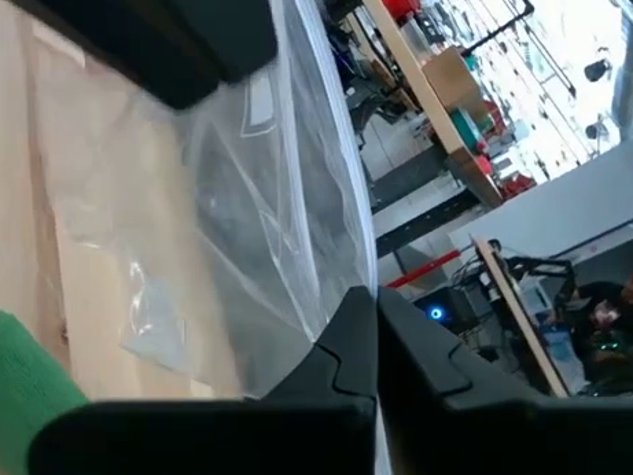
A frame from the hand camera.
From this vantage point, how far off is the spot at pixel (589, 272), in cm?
341.1 cm.
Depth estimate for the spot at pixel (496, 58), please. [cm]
414.7 cm.
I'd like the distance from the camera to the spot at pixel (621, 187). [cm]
360.7 cm.
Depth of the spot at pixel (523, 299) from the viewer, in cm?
275.5 cm.
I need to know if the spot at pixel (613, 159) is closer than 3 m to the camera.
No.
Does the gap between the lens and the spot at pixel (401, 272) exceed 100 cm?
Yes.
